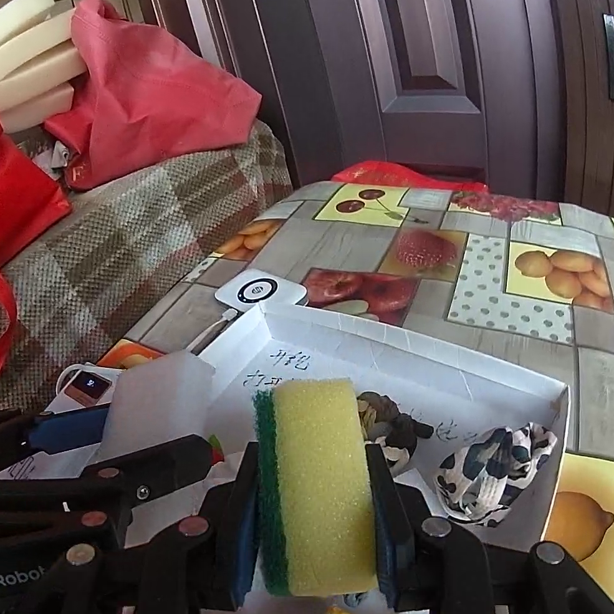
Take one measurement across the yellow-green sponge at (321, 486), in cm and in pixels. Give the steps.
True span ≈ 2.5 cm
Opposite edges: (259, 489), (370, 485)
Span in the image = sqrt((370 - 259)^2 + (489 - 485)^2) = 111 px
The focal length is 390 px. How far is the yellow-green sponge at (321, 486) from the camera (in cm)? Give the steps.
Depth = focal length * true span / span in the image = 390 * 2.5 / 111 = 8.8 cm
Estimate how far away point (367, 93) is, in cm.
67.2
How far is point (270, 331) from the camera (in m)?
0.34
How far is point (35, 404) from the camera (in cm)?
41.3
